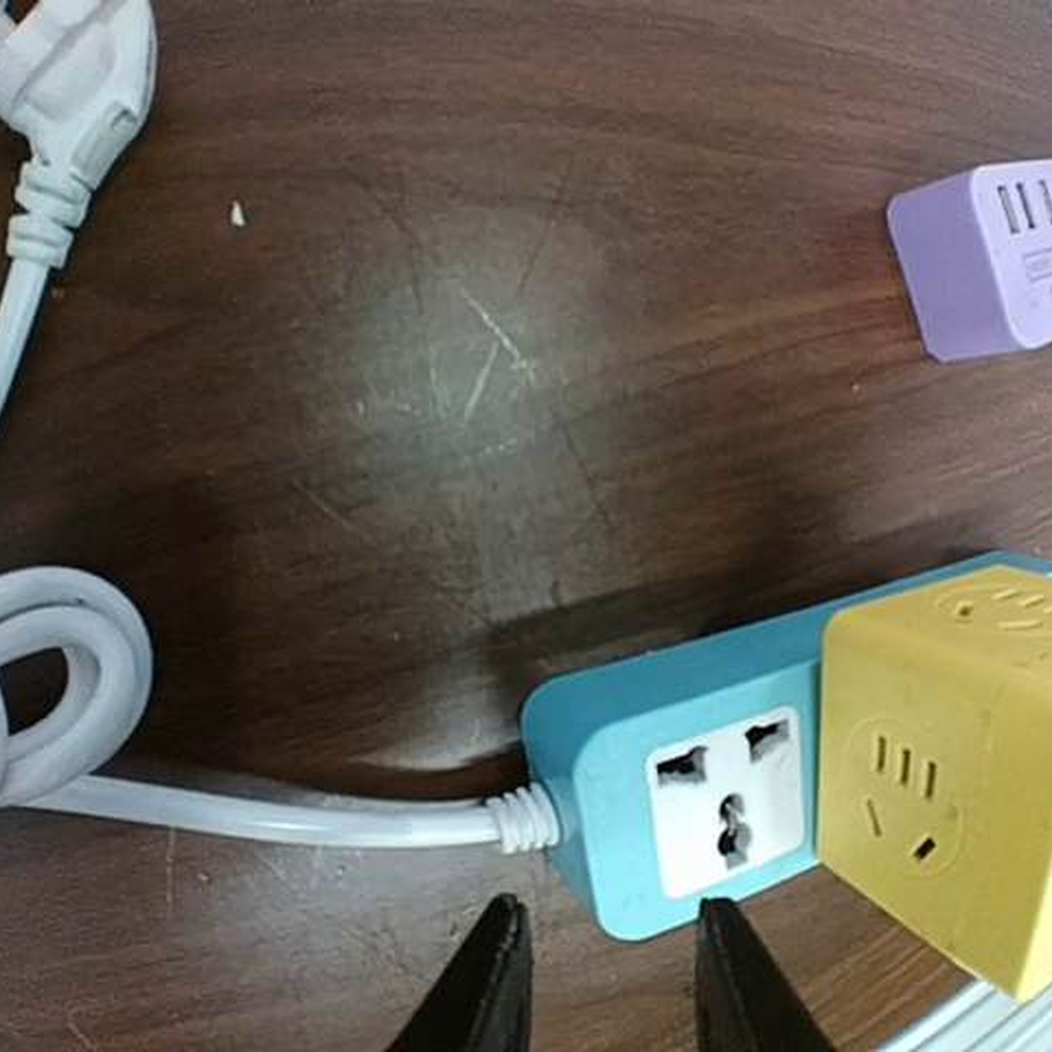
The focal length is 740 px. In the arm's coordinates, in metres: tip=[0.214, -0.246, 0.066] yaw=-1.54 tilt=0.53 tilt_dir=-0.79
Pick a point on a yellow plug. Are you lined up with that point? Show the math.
Yellow plug: at (1018, 717)
Where the gripper would land: (515, 801)
Error right in the picture ≈ 0.055 m
Error up in the picture ≈ 0.028 m
Picture right, in the arm's axes = (cos(yaw), sin(yaw)) = (cos(-1.54), sin(-1.54)) = (0.031, -1.000)
Picture up, in the arm's axes = (-sin(yaw), cos(yaw)) = (1.000, 0.031)
Move = error right * picture right + error up * picture up = 0.055 * (0.031, -1.000) + 0.028 * (1.000, 0.031) = (0.030, -0.054) m
Target = tip + move = (0.214, -0.246) + (0.030, -0.054) = (0.244, -0.300) m
Distance to move = sqrt(0.030^2 + (-0.054)^2) = 0.062 m
Lined up (within 0.02 m)? 0.062 >= 0.02, so no
